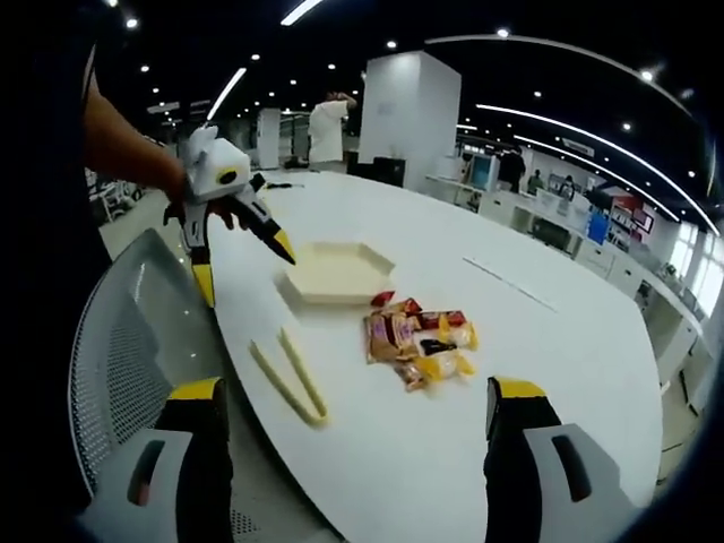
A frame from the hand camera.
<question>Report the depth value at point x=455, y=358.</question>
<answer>Roughly 0.284 m.</answer>
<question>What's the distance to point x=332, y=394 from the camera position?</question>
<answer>Roughly 0.248 m.</answer>
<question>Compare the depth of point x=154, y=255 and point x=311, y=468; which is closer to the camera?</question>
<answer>Point x=311, y=468.</answer>
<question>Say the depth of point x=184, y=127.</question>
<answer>Roughly 4.088 m.</answer>
